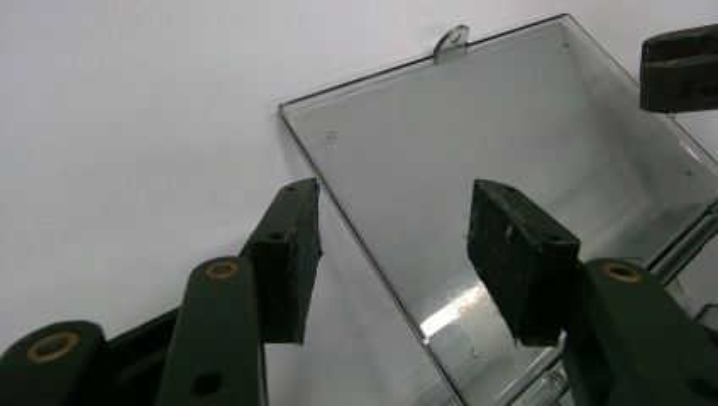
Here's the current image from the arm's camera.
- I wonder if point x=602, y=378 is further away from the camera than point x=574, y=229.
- Nope.
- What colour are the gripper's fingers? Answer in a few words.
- Black or very dark
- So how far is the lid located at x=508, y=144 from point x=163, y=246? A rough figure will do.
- Approx. 6 inches.
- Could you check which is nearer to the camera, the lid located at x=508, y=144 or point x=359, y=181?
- Point x=359, y=181.
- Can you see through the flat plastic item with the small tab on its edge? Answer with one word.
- Yes
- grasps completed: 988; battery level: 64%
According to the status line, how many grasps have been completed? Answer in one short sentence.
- 988 grasps have been completed.
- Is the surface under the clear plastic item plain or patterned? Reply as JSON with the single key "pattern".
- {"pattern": "plain"}
